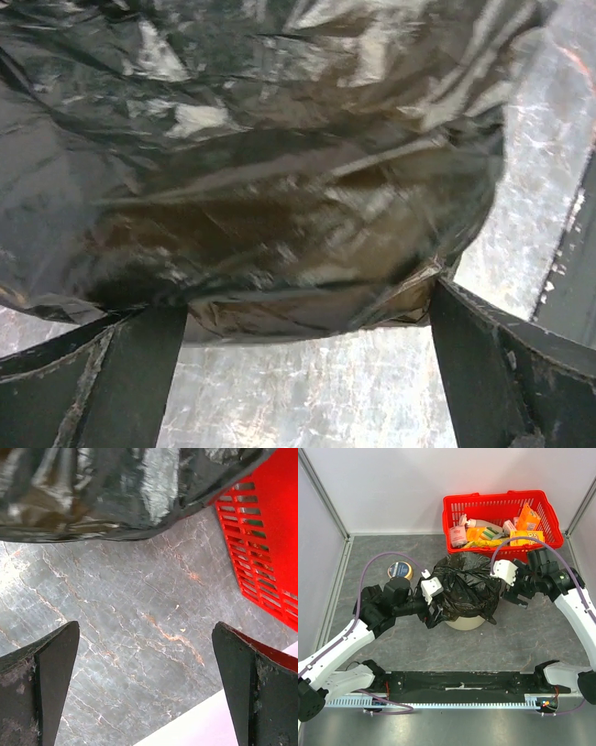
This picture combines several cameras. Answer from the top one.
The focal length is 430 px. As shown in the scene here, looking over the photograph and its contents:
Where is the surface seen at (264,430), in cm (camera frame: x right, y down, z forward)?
(-2.5, 15.4, 31.8)

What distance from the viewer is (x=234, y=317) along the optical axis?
0.381ft

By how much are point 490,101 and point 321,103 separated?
44 millimetres

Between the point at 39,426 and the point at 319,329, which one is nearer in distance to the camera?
the point at 39,426

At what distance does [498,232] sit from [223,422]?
0.270m

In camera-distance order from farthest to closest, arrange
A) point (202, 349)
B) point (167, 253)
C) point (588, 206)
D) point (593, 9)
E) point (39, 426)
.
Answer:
point (593, 9) > point (588, 206) > point (202, 349) > point (167, 253) > point (39, 426)

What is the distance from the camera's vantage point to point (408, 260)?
10.3cm

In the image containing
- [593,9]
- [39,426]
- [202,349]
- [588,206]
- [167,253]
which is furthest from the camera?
[593,9]

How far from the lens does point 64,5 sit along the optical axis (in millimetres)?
120

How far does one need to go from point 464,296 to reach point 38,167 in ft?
0.381

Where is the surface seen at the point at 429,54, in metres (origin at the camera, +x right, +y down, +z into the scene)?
(0.035, -0.044, 0.113)

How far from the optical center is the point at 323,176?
0.100 m

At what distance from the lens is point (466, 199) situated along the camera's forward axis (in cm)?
10.2

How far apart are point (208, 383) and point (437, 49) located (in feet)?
0.955

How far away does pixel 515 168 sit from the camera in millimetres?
375

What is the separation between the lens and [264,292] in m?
0.104

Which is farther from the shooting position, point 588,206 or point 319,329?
point 588,206

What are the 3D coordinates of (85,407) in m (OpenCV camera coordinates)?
(-0.041, 0.036, 0.084)

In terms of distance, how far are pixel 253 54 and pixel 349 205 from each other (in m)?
0.051

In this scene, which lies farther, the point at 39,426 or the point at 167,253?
the point at 167,253

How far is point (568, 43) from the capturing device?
40.8cm

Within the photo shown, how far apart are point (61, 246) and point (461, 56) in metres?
0.110

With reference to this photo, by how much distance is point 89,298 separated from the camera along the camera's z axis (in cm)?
10.6
